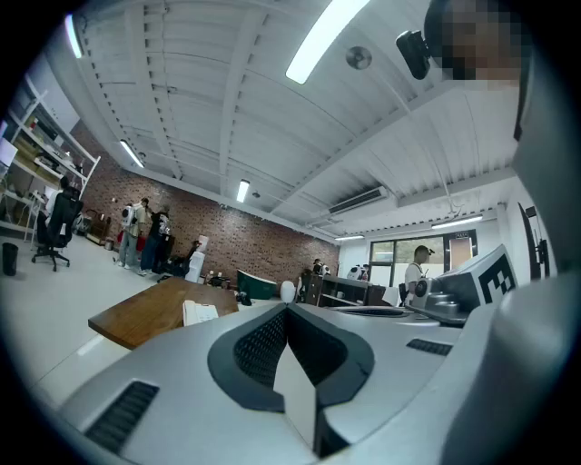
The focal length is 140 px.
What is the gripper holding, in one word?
Nothing
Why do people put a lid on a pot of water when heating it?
A lid traps heat so the water boils sooner.
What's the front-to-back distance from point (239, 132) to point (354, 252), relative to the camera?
10.9 feet
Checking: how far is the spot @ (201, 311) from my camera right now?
1.7 feet
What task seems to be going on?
Unclear; perhaps moving a gripper around a workshop
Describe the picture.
A fisheye view over a grey gripper shows a large room with a brick wall, a white ceiling with strip lights, a wooden table and several people in the background.
